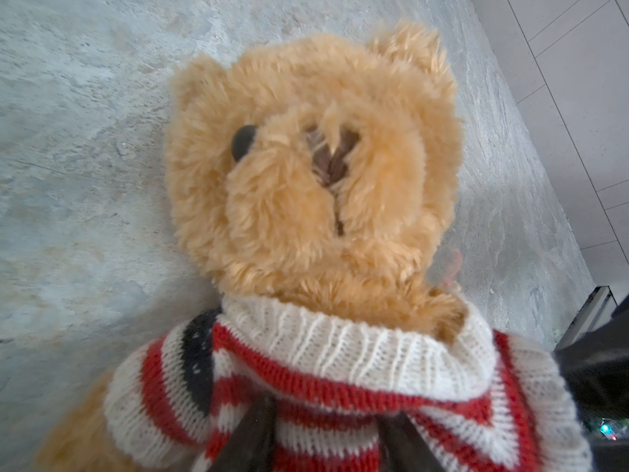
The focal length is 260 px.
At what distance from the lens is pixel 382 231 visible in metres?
0.09

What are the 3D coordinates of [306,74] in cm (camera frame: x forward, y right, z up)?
(10.8, -0.3, 5.9)

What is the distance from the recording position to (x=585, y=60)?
50.9 centimetres

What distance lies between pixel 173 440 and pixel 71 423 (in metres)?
0.04

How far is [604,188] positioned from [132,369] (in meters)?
0.77

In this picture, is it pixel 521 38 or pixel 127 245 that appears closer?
pixel 127 245

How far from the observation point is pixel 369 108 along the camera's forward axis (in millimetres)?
94

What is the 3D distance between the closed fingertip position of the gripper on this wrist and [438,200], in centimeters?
8.4

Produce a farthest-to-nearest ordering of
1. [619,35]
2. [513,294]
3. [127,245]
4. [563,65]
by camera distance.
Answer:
[563,65] > [619,35] > [513,294] > [127,245]

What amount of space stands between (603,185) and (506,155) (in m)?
0.26

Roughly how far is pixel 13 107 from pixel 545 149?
0.79m

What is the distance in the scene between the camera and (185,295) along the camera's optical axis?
0.14 meters

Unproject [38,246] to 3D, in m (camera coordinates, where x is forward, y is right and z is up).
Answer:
(0.117, -0.117, -0.004)

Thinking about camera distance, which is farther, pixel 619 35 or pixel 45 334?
pixel 619 35

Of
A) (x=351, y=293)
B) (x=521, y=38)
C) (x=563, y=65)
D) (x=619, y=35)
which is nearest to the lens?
(x=351, y=293)

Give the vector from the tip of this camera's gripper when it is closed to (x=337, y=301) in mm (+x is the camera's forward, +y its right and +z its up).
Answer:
(2, 5, 34)

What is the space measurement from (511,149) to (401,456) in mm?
546

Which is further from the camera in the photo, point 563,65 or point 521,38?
point 521,38

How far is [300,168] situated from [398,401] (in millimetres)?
73

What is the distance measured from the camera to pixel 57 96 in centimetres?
13.9

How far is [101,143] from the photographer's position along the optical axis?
0.14m

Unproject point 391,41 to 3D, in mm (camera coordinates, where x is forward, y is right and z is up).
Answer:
(117, 34, 78)

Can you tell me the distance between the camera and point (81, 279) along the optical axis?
120 mm

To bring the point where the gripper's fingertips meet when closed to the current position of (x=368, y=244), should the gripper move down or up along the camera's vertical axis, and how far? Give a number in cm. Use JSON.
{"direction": "up", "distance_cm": 5.3}

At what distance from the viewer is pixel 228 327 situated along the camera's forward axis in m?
0.10

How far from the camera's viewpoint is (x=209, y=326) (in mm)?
110

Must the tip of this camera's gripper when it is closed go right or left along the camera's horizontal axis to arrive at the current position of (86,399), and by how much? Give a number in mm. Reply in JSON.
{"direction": "left", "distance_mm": 94}
